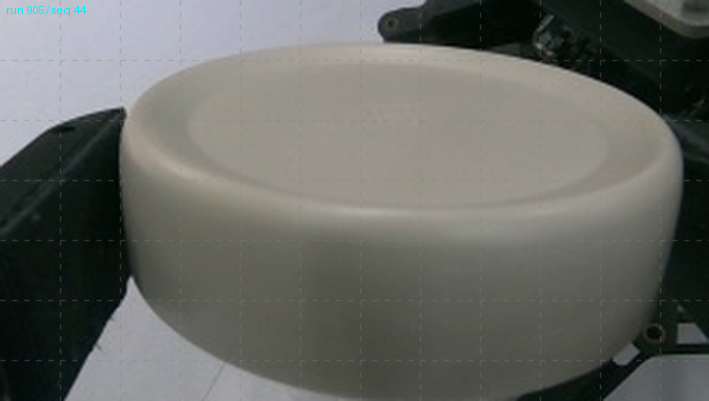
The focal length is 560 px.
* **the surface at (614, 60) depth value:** 146 mm
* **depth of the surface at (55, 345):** 71 mm
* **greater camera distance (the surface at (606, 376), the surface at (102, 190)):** the surface at (606, 376)
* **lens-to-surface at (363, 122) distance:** 83 mm
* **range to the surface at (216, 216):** 64 mm
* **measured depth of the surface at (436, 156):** 76 mm
